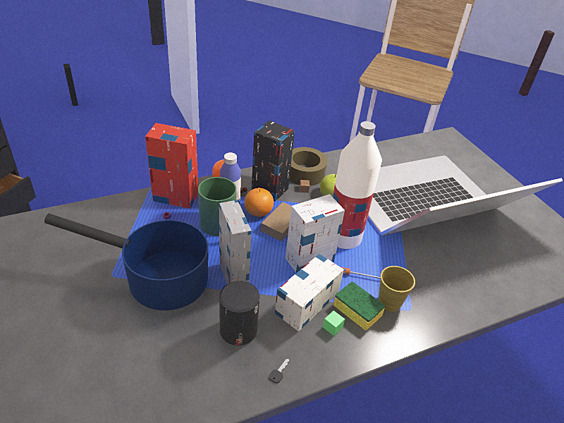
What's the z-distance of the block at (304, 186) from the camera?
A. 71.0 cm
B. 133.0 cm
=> B
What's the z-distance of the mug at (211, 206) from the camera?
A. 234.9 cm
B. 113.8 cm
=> B
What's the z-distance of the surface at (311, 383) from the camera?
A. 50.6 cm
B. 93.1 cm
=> B
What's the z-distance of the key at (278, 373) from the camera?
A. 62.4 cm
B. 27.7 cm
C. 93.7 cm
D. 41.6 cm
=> C
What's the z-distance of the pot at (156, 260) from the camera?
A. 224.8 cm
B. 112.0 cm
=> B
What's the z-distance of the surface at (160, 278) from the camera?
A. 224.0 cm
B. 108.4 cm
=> B
